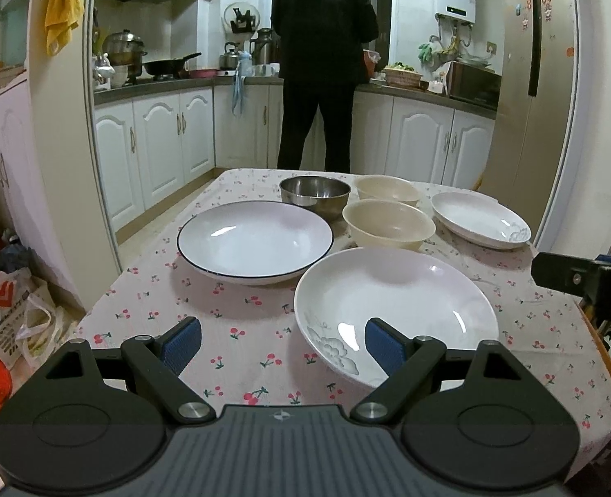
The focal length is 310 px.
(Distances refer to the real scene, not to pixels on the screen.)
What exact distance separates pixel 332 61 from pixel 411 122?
595 mm

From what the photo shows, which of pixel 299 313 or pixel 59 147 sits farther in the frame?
pixel 59 147

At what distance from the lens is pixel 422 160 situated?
1.687 meters

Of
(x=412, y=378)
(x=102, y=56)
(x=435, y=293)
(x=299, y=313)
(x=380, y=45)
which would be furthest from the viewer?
(x=380, y=45)

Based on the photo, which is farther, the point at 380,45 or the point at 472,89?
the point at 380,45

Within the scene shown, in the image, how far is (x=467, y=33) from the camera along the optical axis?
5.292ft

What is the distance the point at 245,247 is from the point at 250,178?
0.740ft

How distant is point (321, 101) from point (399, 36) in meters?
1.079

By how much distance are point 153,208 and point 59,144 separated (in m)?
0.843

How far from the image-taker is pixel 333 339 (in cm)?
21.7

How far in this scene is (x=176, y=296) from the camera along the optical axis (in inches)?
10.21

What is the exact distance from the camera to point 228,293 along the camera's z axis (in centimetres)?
26.9

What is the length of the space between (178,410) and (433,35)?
8.116ft

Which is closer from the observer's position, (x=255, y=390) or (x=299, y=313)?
(x=255, y=390)

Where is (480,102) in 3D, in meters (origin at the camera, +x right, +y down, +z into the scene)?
(1.124, -0.933, 1.567)

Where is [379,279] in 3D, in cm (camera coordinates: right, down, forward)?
(6.7, 2.8, 27.4)

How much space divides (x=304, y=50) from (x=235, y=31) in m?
1.069

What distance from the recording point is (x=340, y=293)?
0.258 metres

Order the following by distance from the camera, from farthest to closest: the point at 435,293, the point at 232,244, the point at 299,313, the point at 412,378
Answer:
the point at 232,244 → the point at 435,293 → the point at 299,313 → the point at 412,378

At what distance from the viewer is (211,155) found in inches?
74.87

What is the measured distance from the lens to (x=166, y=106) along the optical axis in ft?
4.423

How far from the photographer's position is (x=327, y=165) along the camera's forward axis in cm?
161.1

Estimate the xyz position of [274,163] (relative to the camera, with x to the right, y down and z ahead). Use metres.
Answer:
(-0.195, -0.536, 1.891)
